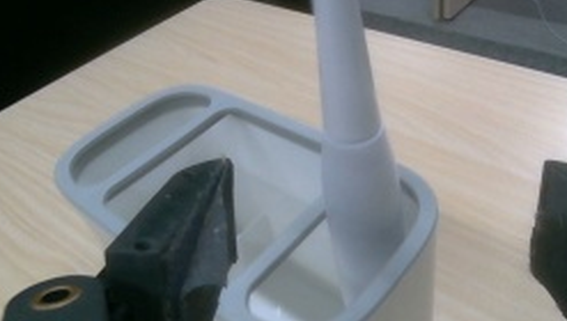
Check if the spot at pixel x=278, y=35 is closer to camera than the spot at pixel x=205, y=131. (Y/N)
N

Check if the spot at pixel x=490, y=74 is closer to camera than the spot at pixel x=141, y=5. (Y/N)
Y

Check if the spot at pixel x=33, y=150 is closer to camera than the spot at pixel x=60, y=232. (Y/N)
N

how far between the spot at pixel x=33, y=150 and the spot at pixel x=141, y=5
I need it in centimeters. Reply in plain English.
About 77.2 cm.

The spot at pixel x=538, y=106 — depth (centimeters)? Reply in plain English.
Depth: 35.0 cm.

